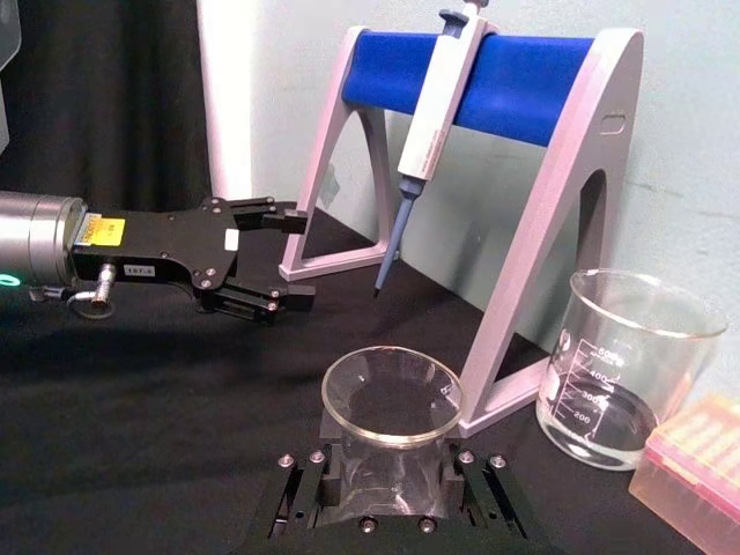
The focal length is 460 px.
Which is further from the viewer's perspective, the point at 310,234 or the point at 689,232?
the point at 310,234

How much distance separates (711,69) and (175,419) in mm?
440

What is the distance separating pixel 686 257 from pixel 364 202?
43.6 centimetres

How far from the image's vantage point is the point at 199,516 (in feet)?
0.853

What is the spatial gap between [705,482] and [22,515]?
1.272 ft

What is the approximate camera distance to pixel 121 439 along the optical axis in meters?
0.303

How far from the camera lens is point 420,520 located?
10.2 cm

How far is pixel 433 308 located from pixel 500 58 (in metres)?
0.268

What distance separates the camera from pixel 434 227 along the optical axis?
0.563 metres

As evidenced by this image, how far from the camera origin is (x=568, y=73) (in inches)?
11.19

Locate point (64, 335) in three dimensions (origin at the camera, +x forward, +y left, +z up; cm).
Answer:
(40.0, 26.9, -5.2)

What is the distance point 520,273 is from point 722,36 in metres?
0.201

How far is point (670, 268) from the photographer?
1.133 ft

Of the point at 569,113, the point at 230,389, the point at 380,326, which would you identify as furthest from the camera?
the point at 380,326

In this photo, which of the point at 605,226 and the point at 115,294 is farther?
the point at 115,294

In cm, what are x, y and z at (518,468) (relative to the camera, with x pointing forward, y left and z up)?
(31.2, -10.4, -13.2)

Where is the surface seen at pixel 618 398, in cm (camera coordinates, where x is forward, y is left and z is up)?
(29.5, -16.3, -7.9)

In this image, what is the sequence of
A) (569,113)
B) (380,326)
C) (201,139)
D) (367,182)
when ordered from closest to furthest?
1. (569,113)
2. (380,326)
3. (367,182)
4. (201,139)

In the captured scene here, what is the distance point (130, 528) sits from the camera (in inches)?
9.82

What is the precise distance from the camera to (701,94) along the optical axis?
0.309 metres

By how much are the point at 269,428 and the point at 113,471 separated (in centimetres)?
10.0

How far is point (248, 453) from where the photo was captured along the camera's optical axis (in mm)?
303
